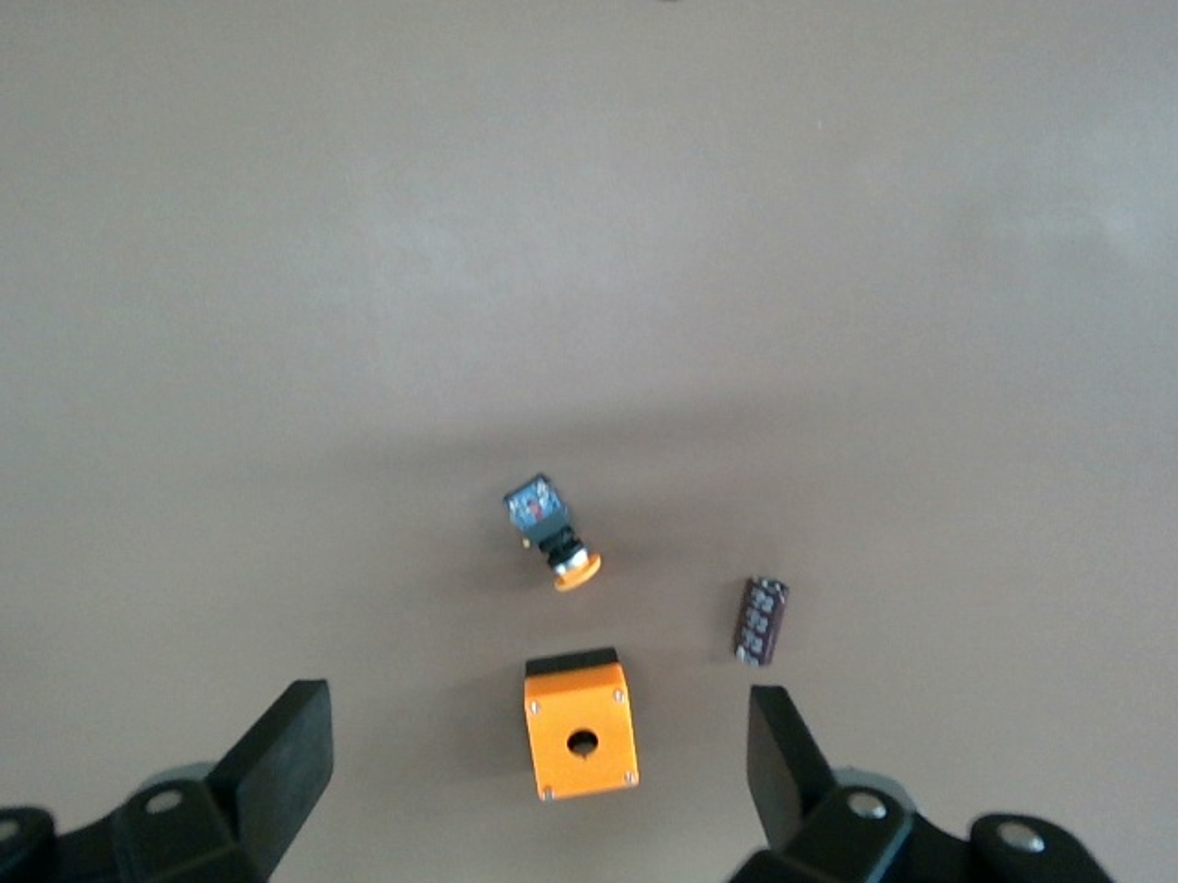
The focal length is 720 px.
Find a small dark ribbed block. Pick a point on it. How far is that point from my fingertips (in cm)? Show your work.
Where the fingertips would meet: at (546, 703), depth: about 16.4 cm
Small dark ribbed block: at (764, 620), depth: about 53.4 cm
Forward = object depth - fingertip depth = 53.4 - 16.4 = 37.0 cm
Right of the fingertips: about 13.9 cm
Down from the fingertips: about 7.3 cm
Distance = sqrt(forward^2 + right^2 + down^2) = sqrt(37.0^2 + 13.9^2 + 7.3^2) = 40.2 cm
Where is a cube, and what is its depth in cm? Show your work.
Location: (584, 727)
Edge pixels: (569, 655), (590, 793)
Size in pixels = sqrt((590 - 569)^2 + (793 - 655)^2) = 140 px
True size: about 9.7 cm
Depth = focal length * true size / size in pixels = 720 * 9.7 / 140 = 49.9 cm
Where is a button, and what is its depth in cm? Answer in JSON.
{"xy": [549, 530], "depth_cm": 51.5}
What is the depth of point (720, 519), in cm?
54.4
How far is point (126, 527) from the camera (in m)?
0.51
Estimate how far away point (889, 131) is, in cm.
50.9
